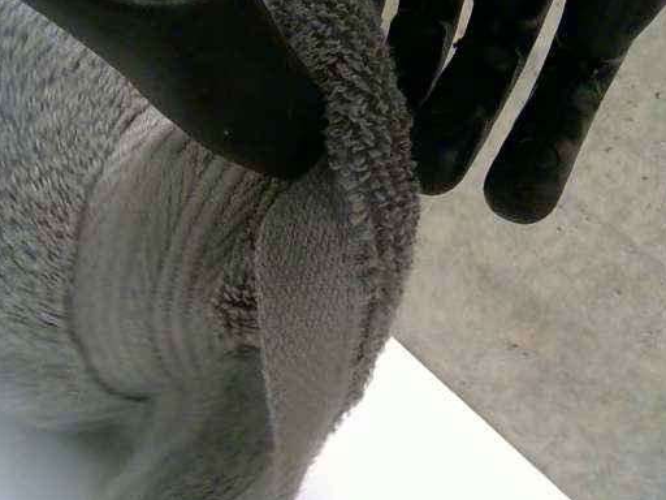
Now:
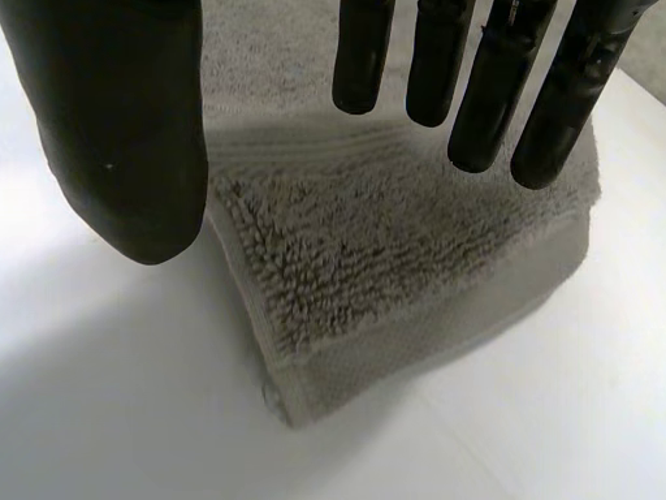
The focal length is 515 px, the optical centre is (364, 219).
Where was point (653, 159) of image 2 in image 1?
[372, 425]
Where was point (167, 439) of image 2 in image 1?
out of view
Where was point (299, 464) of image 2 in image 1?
out of view
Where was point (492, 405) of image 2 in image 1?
out of view
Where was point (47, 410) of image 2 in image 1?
out of view
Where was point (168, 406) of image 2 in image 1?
out of view
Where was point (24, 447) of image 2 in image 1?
out of view
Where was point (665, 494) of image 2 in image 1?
out of view
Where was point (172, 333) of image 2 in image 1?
out of view
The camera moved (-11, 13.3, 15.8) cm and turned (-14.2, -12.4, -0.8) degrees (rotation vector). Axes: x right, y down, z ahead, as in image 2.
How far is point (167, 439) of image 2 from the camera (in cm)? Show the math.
Match in image 1: out of view, so can't triangulate
Depth by eye ≈ 11.4 cm
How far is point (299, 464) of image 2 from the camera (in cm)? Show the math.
Match in image 1: out of view, so can't triangulate
Depth by eye ≈ 12.3 cm
